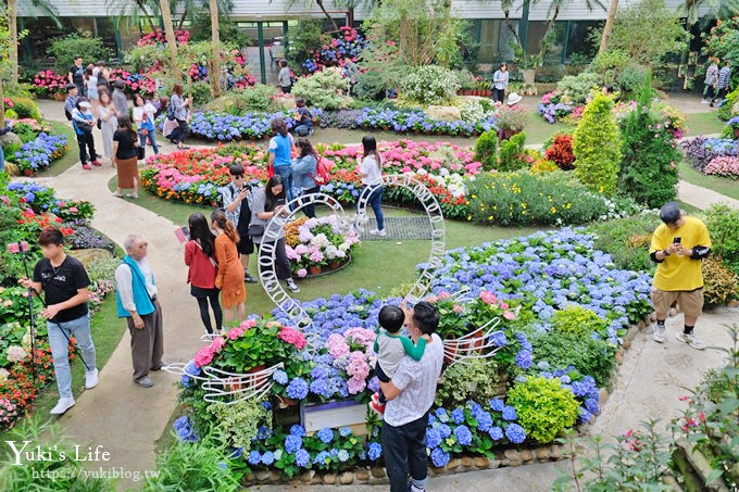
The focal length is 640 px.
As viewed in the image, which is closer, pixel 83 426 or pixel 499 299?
pixel 83 426

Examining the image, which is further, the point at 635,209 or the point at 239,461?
the point at 635,209

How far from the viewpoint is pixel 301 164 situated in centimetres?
873

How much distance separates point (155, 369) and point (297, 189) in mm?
3595

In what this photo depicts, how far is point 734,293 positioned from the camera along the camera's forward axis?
7594 mm

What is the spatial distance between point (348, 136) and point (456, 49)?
5817mm

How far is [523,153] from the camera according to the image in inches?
488

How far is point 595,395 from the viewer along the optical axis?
5707mm

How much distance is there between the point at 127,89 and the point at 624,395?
18.1 meters

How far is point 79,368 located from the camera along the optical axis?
6.35 meters

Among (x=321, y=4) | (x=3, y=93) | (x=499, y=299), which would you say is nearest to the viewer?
(x=499, y=299)

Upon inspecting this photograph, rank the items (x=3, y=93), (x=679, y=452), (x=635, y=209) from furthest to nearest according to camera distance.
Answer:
1. (x=3, y=93)
2. (x=635, y=209)
3. (x=679, y=452)

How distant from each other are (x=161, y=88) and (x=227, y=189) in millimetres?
10106

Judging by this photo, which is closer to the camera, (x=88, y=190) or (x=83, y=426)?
(x=83, y=426)

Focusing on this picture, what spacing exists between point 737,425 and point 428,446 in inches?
101

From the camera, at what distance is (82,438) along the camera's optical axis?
17.6 ft

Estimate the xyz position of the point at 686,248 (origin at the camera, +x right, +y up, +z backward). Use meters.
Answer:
(3.11, -0.02, -6.30)

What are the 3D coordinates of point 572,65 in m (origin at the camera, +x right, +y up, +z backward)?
(7.62, 6.78, -24.08)

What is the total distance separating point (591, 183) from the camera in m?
11.1

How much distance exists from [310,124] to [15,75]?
7.25 m

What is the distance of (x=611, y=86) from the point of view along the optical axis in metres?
18.7

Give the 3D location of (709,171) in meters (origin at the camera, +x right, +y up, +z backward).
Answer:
(6.92, 1.53, -13.06)

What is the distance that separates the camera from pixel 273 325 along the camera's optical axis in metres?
5.17
